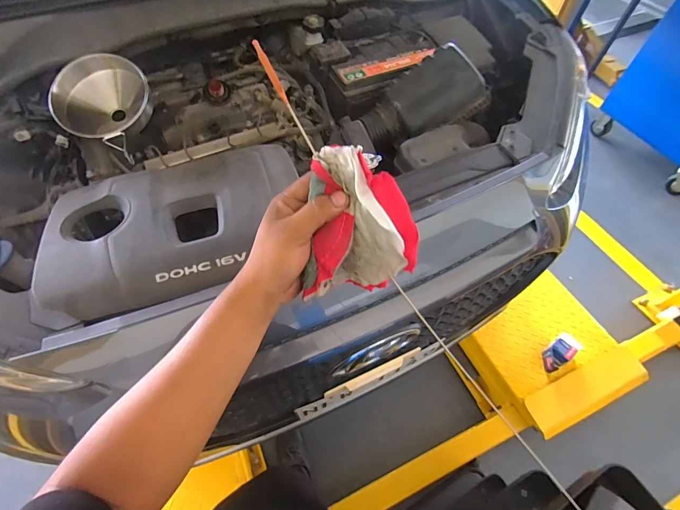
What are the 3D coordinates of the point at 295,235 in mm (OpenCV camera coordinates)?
(-40, -17, 305)

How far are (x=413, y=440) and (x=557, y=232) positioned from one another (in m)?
0.916

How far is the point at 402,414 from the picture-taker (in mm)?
1303

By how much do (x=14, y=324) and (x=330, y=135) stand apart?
71.9 cm

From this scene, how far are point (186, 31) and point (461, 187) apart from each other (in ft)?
2.563

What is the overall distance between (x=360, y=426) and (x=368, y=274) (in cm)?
111.2

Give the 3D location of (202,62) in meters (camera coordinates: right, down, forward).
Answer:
(-0.422, -0.587, 1.060)

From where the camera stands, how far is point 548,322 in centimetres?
135.4

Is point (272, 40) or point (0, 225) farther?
point (272, 40)

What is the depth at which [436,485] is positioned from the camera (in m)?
1.154

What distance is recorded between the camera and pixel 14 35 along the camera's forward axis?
0.750 meters

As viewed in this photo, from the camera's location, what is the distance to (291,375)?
0.594m

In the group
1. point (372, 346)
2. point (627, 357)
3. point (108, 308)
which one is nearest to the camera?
point (108, 308)

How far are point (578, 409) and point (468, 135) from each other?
1.017 metres

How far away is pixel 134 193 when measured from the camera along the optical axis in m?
0.617

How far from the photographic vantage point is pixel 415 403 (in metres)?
1.324

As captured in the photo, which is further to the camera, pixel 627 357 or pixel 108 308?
pixel 627 357

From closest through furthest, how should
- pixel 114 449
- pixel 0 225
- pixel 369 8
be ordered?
pixel 114 449 < pixel 0 225 < pixel 369 8

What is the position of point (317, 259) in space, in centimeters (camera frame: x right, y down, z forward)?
(-2.2, 0.5, 32.8)

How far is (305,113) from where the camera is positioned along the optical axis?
818mm

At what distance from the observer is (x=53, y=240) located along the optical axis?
558 mm

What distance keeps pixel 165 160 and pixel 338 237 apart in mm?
581

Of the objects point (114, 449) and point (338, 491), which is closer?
point (114, 449)
